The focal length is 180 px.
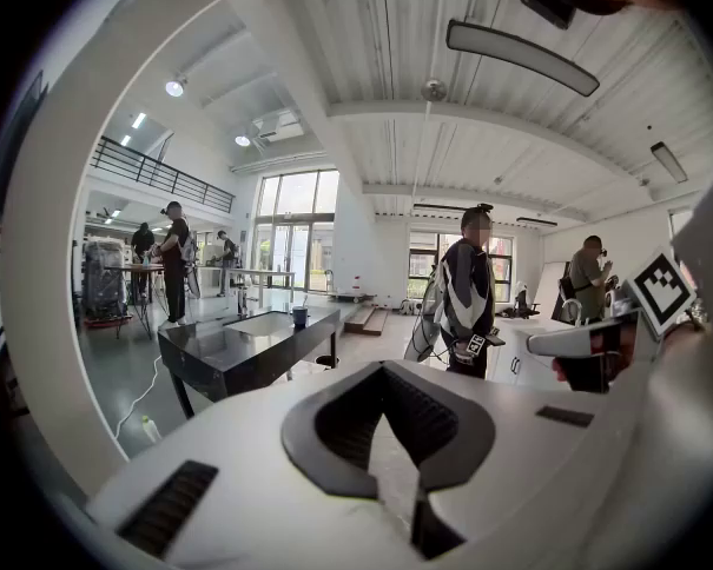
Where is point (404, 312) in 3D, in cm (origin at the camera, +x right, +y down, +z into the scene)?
(121.4, 71.1, 436.0)

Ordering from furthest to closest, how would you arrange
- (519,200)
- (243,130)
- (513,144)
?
1. (243,130)
2. (519,200)
3. (513,144)

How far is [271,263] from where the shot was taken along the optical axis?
17.382ft

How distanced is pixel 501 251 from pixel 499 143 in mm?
3487

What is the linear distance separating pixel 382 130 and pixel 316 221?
3779 millimetres

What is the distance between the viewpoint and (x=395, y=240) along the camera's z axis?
4.482 meters

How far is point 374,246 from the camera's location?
4.588m

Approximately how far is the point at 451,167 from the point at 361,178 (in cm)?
141.9

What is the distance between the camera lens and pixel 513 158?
4.608ft

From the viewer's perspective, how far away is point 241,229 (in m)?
5.100

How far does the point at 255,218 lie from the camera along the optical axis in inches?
204.35

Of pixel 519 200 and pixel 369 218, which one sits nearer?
pixel 519 200

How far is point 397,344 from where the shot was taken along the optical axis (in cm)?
242.1

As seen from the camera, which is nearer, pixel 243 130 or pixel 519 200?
pixel 519 200

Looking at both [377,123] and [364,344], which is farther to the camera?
[364,344]

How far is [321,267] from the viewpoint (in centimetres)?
509.4

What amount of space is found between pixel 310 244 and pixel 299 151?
2.763 meters

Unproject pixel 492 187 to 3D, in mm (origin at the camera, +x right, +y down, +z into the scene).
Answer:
(2197, -1591, 2185)

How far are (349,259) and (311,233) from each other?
4.798ft

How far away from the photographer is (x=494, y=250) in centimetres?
385.3

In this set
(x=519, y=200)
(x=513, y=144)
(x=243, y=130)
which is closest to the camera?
(x=513, y=144)

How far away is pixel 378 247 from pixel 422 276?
1.406m

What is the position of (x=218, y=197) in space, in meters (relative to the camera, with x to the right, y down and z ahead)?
(-4.414, -2.684, 4.544)
